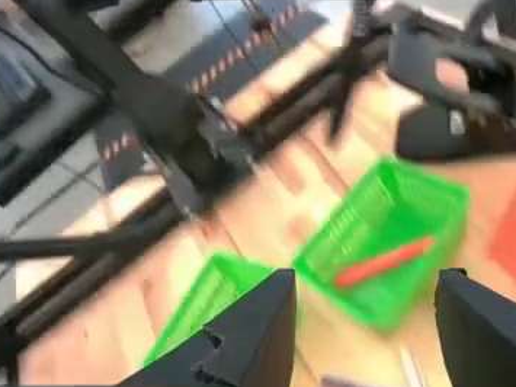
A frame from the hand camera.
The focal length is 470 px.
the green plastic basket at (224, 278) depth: 52.0 cm
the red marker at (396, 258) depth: 46.6 cm
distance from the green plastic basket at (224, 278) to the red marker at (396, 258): 19.1 cm
